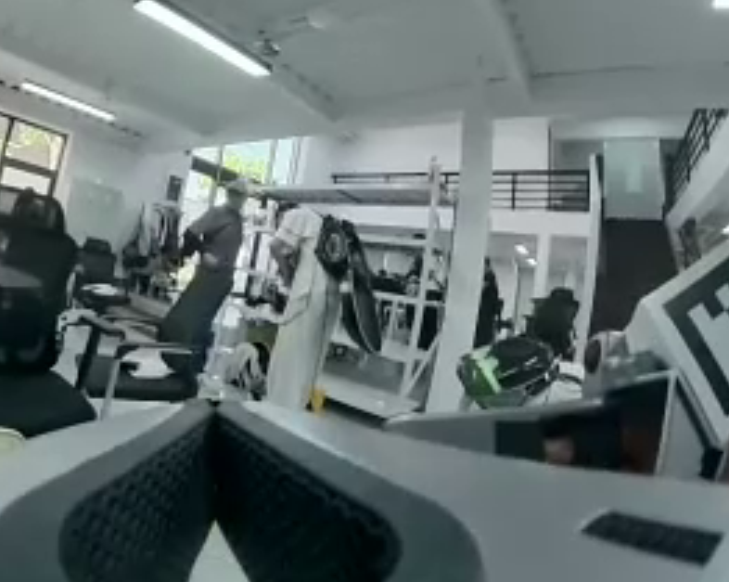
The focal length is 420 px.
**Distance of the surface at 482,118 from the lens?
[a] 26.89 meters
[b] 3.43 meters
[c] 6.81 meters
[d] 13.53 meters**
[b] 3.43 meters

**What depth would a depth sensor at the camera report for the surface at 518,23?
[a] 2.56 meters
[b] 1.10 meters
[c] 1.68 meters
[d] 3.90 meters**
[a] 2.56 meters

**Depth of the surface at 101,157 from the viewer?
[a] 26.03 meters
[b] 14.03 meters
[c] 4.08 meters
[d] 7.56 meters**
[c] 4.08 meters

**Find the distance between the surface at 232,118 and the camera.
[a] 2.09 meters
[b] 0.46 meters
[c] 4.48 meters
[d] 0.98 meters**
[c] 4.48 meters

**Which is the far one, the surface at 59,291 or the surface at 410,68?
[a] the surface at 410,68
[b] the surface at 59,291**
[a] the surface at 410,68

